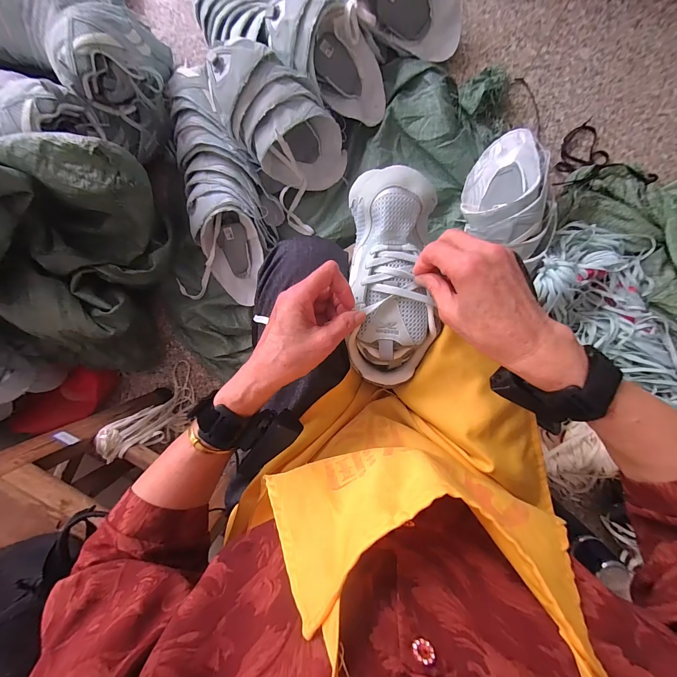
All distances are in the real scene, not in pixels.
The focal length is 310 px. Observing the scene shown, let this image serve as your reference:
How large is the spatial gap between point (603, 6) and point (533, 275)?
0.64m

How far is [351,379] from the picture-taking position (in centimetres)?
38.8

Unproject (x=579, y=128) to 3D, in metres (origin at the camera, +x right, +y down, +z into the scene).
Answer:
(0.536, -0.467, 0.695)

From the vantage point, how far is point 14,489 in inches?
16.66

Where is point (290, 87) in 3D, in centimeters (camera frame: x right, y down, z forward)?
(-8.6, -45.6, 56.6)

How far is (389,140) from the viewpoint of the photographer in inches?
27.93

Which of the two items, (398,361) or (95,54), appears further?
(95,54)

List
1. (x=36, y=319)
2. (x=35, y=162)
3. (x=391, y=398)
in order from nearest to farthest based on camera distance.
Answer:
(x=391, y=398), (x=35, y=162), (x=36, y=319)

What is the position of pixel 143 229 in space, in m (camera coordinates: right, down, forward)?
(-0.420, -0.236, 0.674)

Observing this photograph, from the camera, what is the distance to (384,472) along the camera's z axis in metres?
0.24

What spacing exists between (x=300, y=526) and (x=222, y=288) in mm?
674

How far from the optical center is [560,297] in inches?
23.35

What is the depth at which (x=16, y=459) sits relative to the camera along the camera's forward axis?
47.2 cm

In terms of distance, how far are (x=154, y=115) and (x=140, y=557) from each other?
840 millimetres

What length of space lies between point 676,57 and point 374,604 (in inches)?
45.16

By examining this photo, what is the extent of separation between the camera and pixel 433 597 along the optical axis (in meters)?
0.20

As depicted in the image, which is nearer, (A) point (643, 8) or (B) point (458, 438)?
(B) point (458, 438)

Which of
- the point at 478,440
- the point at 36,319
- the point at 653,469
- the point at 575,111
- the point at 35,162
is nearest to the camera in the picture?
the point at 653,469

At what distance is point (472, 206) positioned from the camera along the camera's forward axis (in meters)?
0.70

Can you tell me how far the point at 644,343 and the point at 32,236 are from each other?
1.16 m

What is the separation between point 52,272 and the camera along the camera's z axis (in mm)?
593

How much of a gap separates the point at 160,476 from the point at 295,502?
0.12 m

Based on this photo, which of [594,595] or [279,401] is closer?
[594,595]
